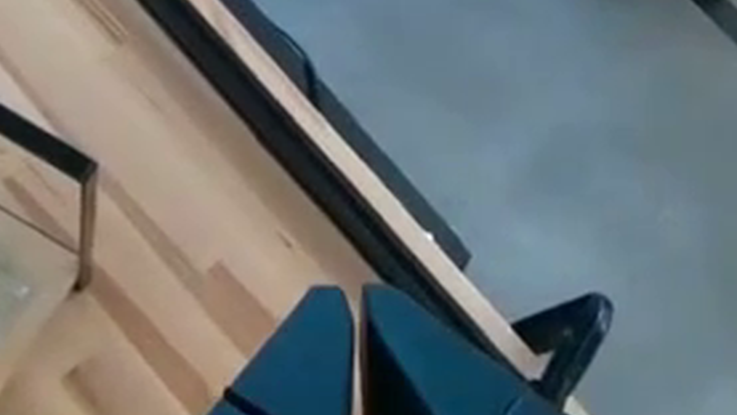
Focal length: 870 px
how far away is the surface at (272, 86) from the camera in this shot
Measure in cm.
about 55.0 centimetres
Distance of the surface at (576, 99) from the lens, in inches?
about 67.2 inches
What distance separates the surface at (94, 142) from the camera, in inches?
about 20.2 inches
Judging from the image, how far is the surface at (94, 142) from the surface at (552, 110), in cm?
about 128.6 centimetres
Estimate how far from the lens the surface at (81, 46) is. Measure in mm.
about 529 millimetres
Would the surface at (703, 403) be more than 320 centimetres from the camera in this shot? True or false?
false
